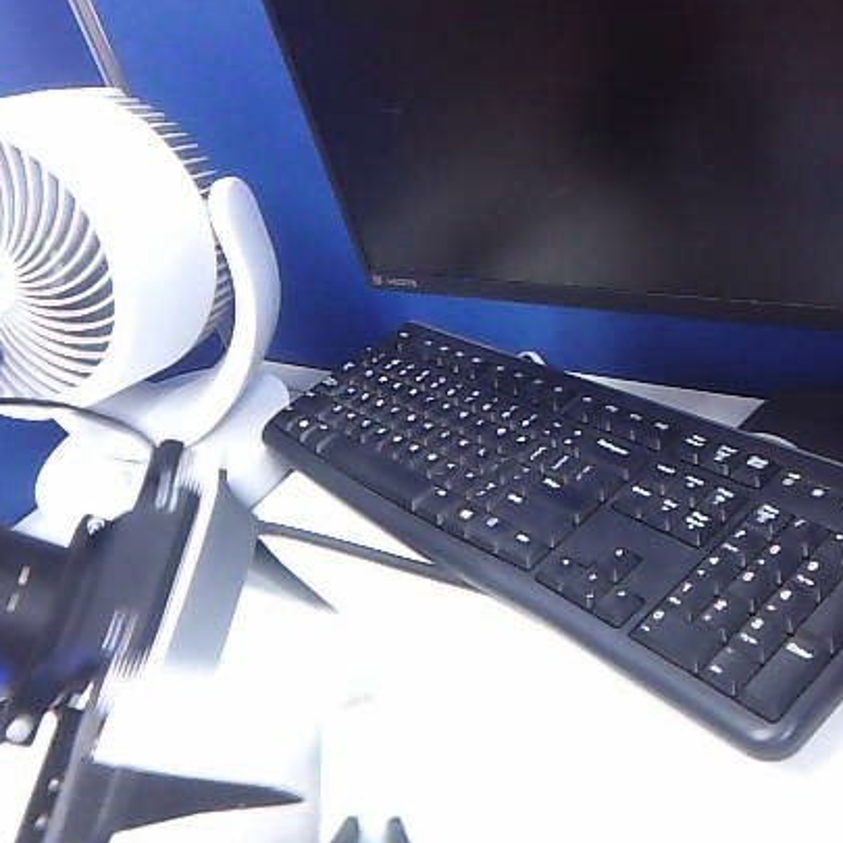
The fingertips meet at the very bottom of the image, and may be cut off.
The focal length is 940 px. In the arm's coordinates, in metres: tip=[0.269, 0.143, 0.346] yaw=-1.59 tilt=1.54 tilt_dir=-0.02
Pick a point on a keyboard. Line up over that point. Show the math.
Keyboard: at (742, 569)
Spot straight below the gripper: below the image
Gap right in the image ≈ 0.085 m
Gap up in the image ≈ 0.281 m
Image right, in the arm's axes = (cos(yaw), sin(yaw)) = (cos(-1.59), sin(-1.59)) = (-0.019, -1.000)
Image up, in the arm's axes = (-sin(yaw), cos(yaw)) = (1.000, -0.019)
Move = gap right × image right + gap up × image up = 0.085 × (-0.019, -1.000) + 0.281 × (1.000, -0.019) = (0.279, -0.090) m
Goal = tip + move = (0.269, 0.143) + (0.279, -0.090) = (0.548, 0.053) m
Length of the move = √(0.279² + (-0.090)²) = 0.293 m
Already lined up (within 0.02 m)? 0.293 ≥ 0.02, so no
